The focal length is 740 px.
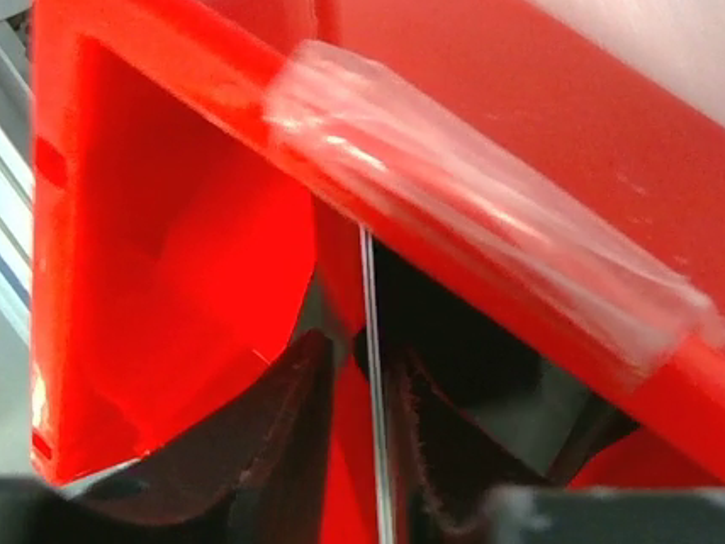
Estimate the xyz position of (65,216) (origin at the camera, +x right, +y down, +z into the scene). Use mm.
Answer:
(-47, -9, 118)

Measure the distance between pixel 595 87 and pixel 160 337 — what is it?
0.118 m

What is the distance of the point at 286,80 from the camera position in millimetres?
80

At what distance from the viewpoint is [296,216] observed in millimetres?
198

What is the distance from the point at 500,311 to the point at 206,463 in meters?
0.037

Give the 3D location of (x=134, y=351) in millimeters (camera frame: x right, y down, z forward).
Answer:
(-54, 19, 176)

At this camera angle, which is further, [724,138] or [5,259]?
[5,259]

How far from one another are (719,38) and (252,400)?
0.101 meters

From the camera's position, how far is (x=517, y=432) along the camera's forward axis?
135 millimetres

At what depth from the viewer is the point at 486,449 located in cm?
8.7

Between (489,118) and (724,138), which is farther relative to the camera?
(724,138)

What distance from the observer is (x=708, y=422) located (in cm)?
7.2

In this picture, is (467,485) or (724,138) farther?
(724,138)

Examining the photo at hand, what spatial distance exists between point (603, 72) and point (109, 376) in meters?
0.127

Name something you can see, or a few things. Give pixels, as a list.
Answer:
- thin credit card [376, 413]

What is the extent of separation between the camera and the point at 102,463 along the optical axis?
0.647ft

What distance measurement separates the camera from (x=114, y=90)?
0.339 ft

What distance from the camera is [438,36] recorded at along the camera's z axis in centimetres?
11.8
